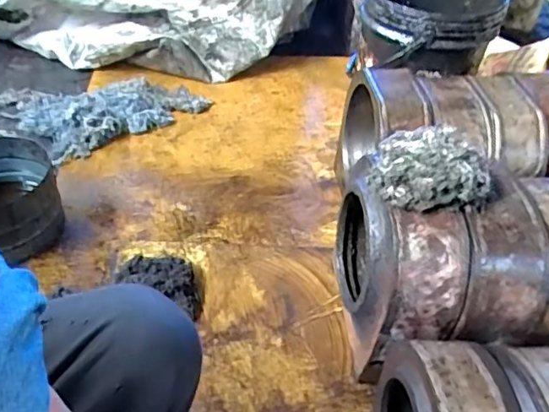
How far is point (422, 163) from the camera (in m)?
0.690
